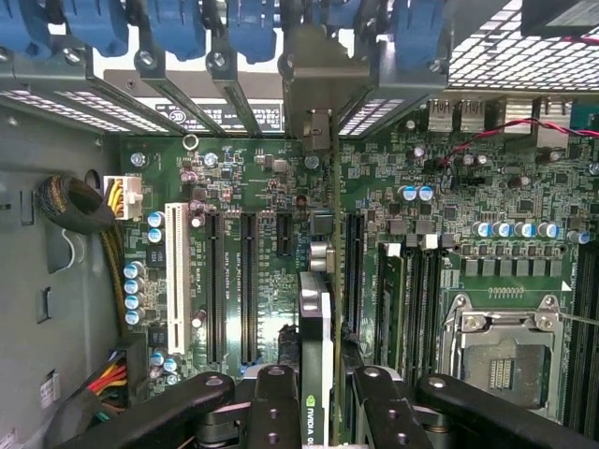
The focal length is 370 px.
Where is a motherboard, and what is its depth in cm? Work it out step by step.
Pixel: (459, 253)
Edge pixels: (126, 256), (575, 279)
Span in the image = sqrt((575 - 126)^2 + (279 - 256)^2) = 450 px
Physical span ≈ 27.3 cm
Depth = focal length * physical span / span in the image = 370 * 27.3 / 450 = 22.4 cm
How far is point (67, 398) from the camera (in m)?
0.17
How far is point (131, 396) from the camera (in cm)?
20.1
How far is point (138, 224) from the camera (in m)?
0.21
